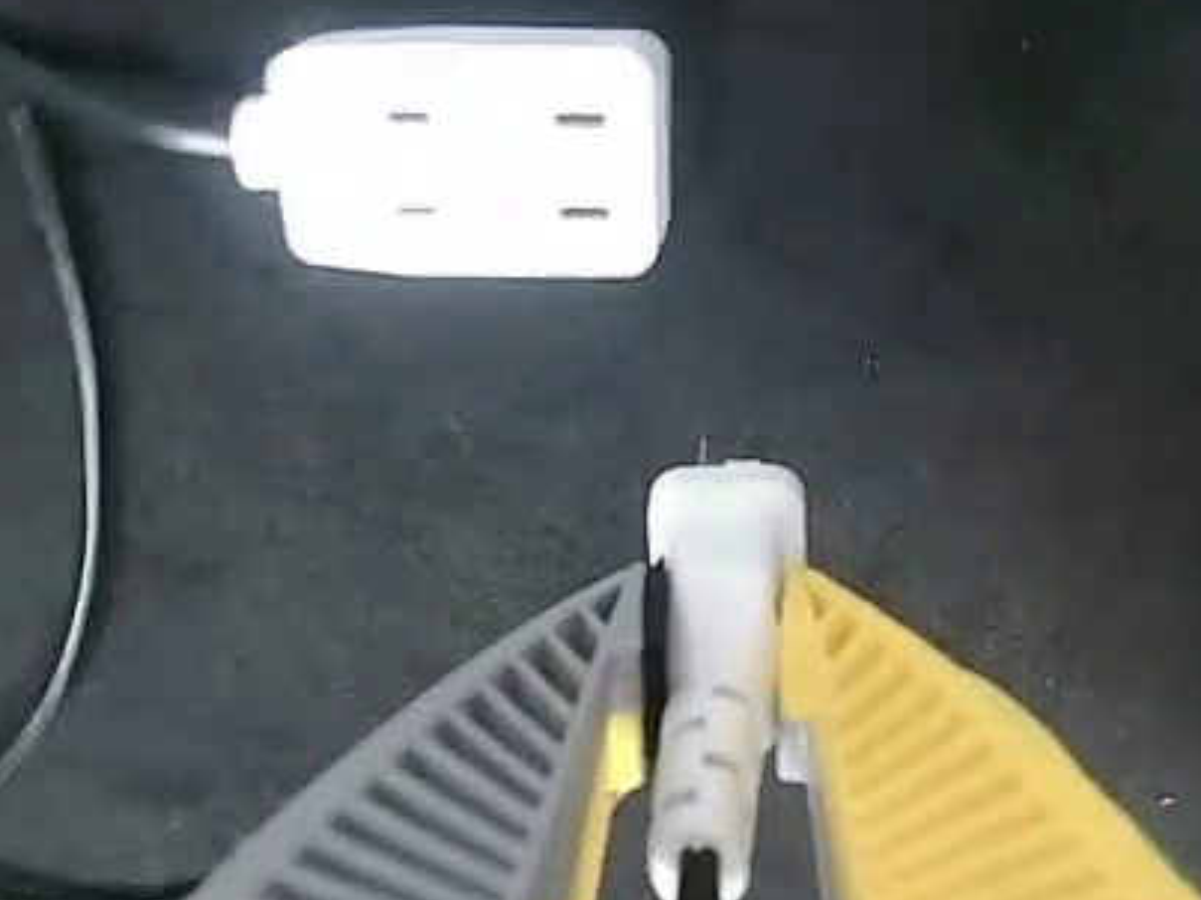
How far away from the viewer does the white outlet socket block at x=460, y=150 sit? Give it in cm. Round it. 17 cm.
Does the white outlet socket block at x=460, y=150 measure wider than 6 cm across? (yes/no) No.
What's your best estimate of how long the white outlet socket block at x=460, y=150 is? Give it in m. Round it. 0.06 m.
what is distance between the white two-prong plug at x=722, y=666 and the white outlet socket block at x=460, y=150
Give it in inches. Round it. 3 in.
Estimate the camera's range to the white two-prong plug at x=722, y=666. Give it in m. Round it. 0.12 m.
